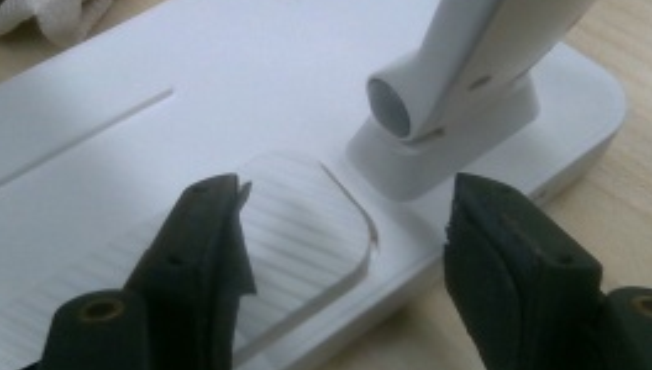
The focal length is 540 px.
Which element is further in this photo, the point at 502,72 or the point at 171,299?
the point at 502,72

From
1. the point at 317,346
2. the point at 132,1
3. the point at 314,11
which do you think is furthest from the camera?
the point at 132,1

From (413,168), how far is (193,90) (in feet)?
0.22

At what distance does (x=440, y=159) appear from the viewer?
0.12m

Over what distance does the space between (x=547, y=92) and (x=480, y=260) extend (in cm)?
7.0

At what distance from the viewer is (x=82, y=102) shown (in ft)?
0.49

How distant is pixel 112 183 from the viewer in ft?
0.43

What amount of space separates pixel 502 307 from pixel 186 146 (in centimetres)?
8.9

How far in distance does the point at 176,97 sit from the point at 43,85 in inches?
1.68

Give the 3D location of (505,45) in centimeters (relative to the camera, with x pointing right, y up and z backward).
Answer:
(2.8, 2.2, -8.4)

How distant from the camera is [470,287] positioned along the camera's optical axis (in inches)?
3.53

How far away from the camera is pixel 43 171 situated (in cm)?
13.6

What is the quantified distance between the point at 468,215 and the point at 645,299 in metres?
0.03

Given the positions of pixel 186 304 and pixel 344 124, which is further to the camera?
pixel 344 124

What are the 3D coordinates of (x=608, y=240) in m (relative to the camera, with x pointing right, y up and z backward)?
(0.069, -0.014, -0.135)

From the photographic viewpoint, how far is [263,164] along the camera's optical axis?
0.12 m

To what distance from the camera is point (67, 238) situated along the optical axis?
12.4 cm

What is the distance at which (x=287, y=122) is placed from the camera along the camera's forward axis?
139 millimetres

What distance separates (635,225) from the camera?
0.449ft

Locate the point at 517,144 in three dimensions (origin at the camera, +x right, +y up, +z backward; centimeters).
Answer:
(4.5, 1.0, -13.0)

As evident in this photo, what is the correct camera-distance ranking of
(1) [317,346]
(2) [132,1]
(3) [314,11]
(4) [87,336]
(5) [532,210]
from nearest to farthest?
(4) [87,336]
(5) [532,210]
(1) [317,346]
(3) [314,11]
(2) [132,1]

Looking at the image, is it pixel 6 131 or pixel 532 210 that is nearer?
pixel 532 210
